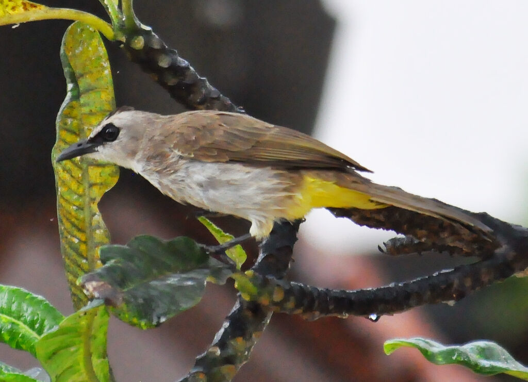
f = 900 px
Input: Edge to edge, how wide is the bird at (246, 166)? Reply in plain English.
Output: Best guess: 5.5 cm.
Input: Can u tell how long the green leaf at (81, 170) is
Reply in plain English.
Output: Somewhere around 11.6 cm.
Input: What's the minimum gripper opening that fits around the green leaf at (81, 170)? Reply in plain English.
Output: roughly 2.8 cm
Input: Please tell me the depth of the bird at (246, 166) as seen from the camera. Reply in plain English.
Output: The depth is 40.8 cm.
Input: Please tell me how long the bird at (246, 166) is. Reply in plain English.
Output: 19.2 cm, roughly.
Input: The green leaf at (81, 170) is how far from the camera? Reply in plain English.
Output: That's 38.4 cm.
